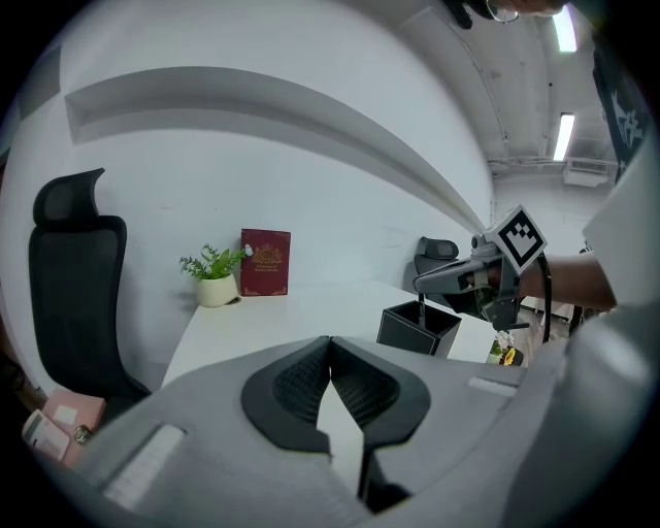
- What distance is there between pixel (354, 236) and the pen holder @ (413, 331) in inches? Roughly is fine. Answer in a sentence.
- I'd say 24 inches.
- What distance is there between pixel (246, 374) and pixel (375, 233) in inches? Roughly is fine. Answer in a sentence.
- I'd say 33 inches.
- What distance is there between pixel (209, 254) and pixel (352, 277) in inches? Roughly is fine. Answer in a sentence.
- I'd say 24 inches.
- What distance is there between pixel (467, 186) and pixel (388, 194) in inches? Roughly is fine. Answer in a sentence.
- I'd say 48 inches.
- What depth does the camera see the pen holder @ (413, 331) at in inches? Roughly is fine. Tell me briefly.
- Close to 7 inches.
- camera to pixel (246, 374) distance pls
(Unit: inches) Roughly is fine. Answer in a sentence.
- It's 2 inches away.
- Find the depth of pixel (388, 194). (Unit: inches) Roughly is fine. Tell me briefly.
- Maybe 32 inches.
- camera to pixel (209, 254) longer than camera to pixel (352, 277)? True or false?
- false
